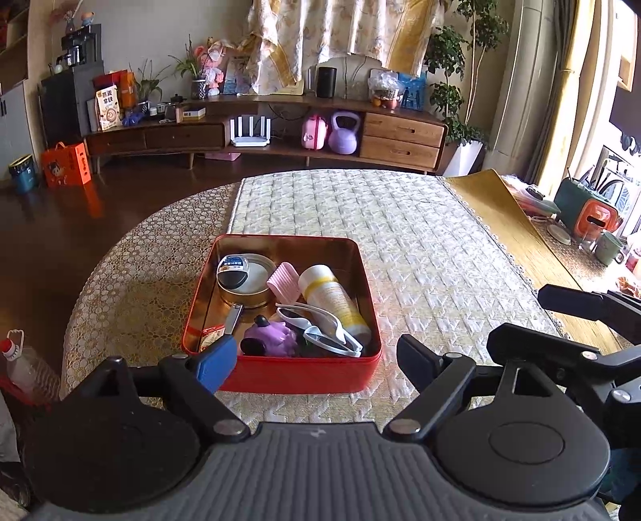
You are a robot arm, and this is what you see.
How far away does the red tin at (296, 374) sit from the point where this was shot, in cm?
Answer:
25.7 centimeters.
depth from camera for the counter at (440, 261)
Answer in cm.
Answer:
47.5 centimeters.
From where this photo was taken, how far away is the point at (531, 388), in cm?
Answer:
6.9 centimeters.
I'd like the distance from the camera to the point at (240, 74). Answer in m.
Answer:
1.660 meters.
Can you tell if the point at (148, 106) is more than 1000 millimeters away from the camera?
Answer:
Yes.
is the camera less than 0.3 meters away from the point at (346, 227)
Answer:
No.
